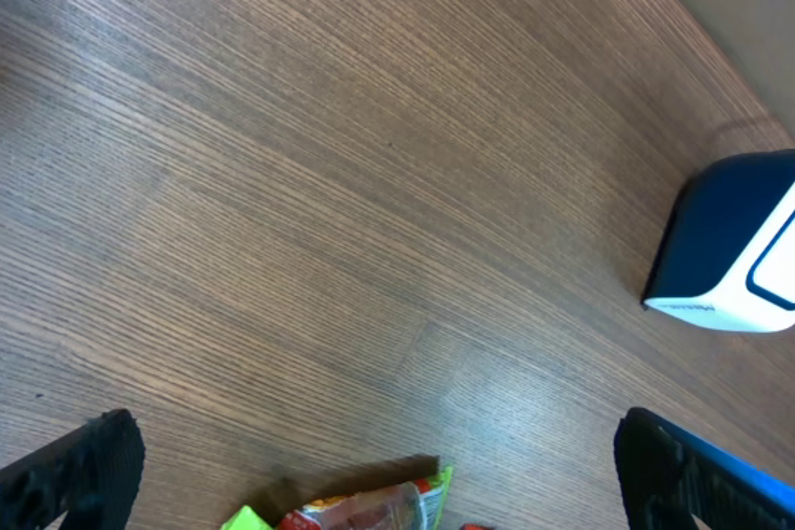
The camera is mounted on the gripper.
Moving straight along its axis, the tool tip reaches the level of the green packet at (x=407, y=505) after 0.114 m.
To face the green packet at (x=407, y=505) head-on, the hand should translate 0.015 m right and 0.170 m down.
